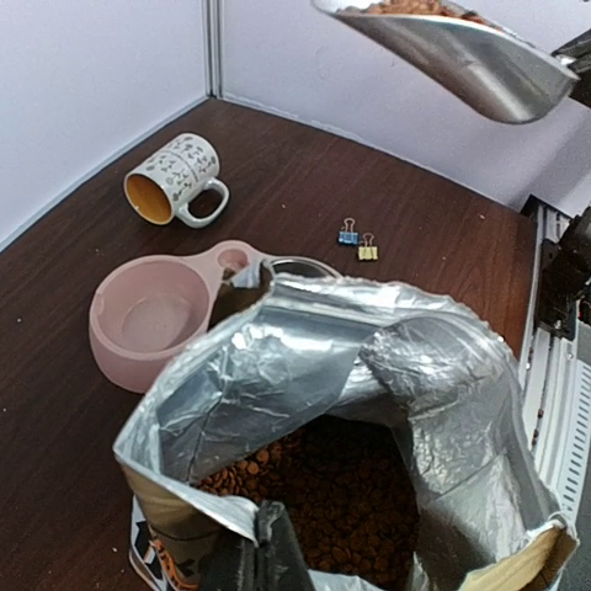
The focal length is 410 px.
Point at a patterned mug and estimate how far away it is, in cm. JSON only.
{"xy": [170, 179], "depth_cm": 51.3}
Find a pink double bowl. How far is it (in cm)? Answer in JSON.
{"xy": [150, 308], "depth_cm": 47.9}
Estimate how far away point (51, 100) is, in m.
0.530
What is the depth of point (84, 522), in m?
0.338
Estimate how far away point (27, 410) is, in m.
0.403
